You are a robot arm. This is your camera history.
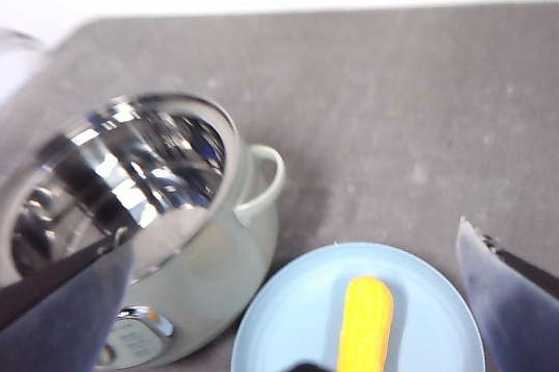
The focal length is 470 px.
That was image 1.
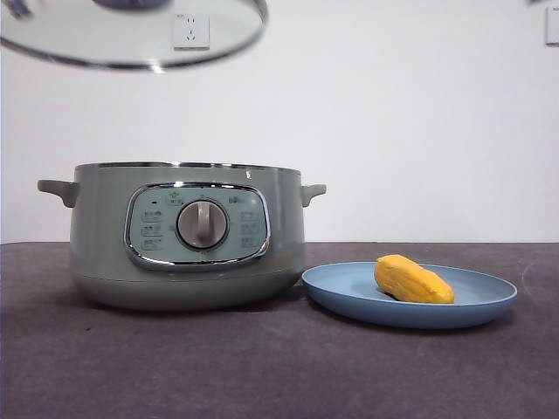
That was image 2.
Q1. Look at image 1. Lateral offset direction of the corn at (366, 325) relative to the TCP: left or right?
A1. Right, as far as I can tell.

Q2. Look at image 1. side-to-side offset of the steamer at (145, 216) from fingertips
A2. 17.0 cm to the left or so.

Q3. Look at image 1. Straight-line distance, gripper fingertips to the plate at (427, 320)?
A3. 30.3 cm from the fingertips.

